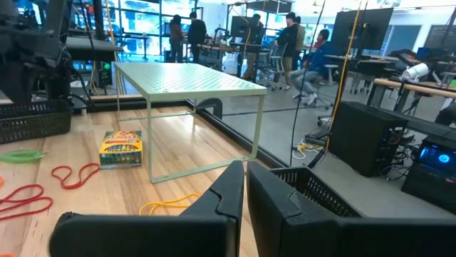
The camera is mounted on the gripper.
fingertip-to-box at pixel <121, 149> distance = 38 centimetres.
